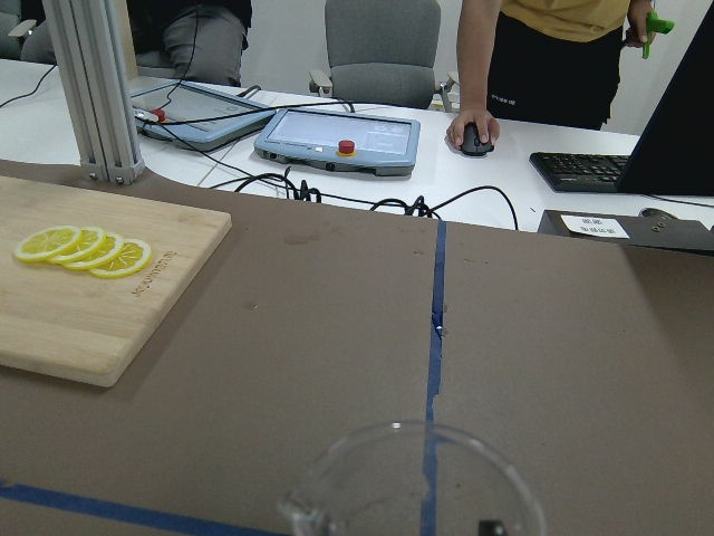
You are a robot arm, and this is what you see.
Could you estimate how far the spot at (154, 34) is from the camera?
I'd estimate 149.8 centimeters.

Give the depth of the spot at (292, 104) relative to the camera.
Around 118.1 centimeters.

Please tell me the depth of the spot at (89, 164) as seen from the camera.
The depth is 60.5 centimeters.

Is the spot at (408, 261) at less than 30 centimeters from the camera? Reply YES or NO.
NO

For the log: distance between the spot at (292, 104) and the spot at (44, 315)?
Around 87.6 centimeters.

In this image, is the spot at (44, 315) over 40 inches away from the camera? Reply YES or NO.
NO

